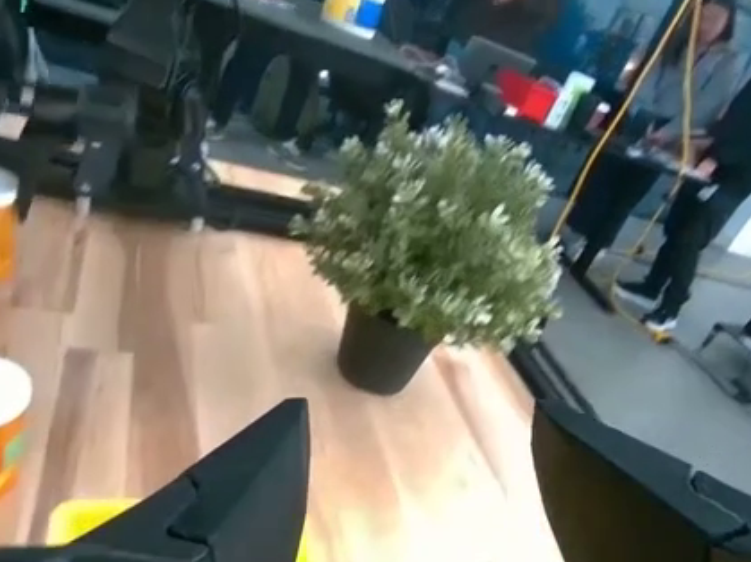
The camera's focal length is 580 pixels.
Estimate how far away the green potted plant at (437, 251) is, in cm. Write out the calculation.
True size ≈ 17.5 cm
Opposite edges: (389, 109), (469, 344)
Size in the image = √((469 − 389)² + (344 − 109)²) = 248 px
Depth = focal length × true size ÷ size in the image = 580 × 17.5 ÷ 248 = 40.9 cm
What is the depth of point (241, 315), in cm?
50.9
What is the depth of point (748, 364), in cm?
305.4
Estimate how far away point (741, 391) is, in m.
2.815
